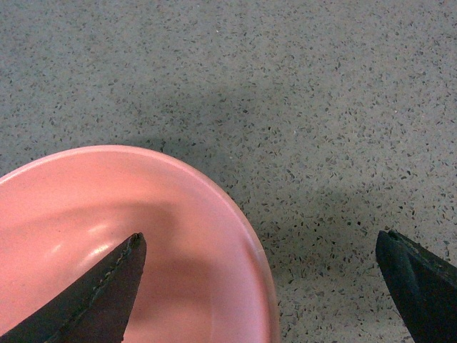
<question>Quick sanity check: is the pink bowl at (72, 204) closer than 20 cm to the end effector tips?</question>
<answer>yes</answer>
